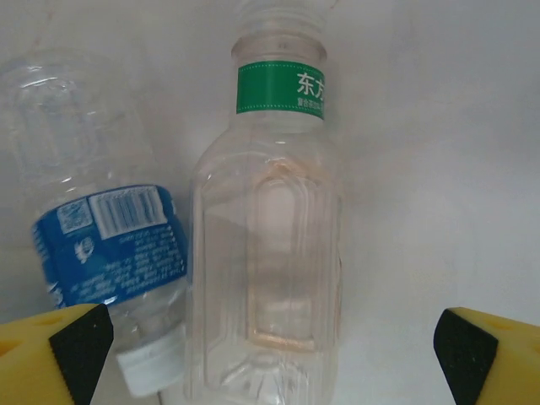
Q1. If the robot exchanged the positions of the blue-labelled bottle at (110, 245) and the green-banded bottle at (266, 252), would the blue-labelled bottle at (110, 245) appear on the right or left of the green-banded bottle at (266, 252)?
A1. Right

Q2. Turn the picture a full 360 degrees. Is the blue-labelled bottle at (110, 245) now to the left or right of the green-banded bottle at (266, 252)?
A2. Left

